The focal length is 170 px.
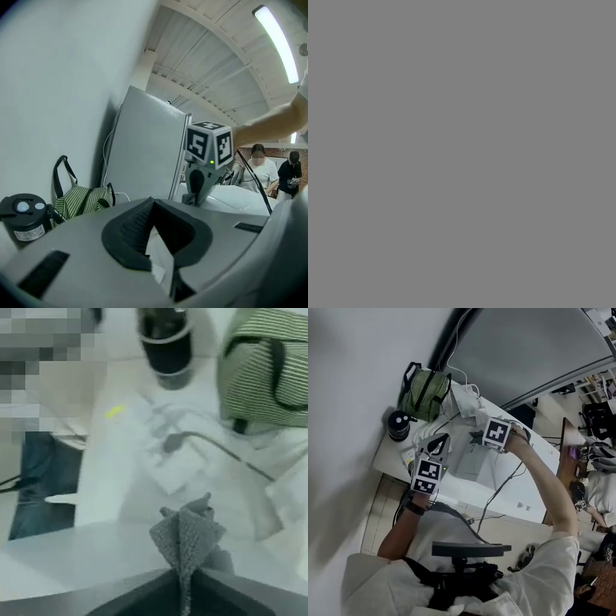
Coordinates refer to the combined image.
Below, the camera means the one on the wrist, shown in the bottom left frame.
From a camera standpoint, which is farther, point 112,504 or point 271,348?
point 112,504

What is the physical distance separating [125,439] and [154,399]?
10.8 centimetres

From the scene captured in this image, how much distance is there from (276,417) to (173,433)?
0.645 feet

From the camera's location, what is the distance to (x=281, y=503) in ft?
0.900

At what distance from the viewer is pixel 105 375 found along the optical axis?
43.4 centimetres

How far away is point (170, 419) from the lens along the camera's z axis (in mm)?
355

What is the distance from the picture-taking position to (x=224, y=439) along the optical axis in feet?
1.072

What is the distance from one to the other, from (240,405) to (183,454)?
0.132 meters

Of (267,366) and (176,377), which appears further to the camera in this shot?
(176,377)

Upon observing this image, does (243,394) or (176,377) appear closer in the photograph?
(243,394)

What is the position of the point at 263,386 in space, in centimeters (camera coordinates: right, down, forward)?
(15.1, -11.0, 21.0)

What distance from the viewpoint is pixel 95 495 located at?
385 millimetres

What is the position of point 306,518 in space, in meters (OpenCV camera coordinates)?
(0.301, 0.110, 0.257)

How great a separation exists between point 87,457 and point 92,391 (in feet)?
0.561

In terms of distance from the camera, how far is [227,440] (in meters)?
0.325

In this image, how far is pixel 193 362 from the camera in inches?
14.88

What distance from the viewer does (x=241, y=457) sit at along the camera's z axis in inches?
12.37
